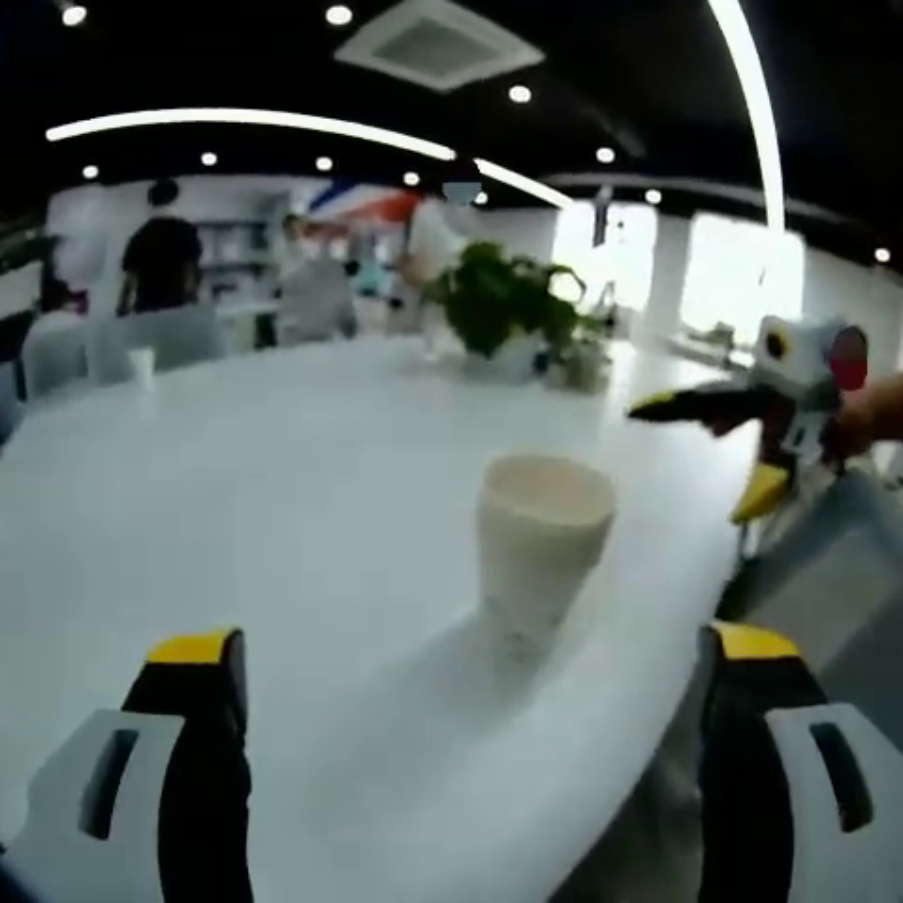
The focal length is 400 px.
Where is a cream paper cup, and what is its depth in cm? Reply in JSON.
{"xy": [542, 552], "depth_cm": 18.1}
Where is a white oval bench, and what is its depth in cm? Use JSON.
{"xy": [253, 508], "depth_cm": 35.5}
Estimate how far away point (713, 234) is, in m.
3.92
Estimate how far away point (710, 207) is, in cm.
380.6
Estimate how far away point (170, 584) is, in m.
0.25
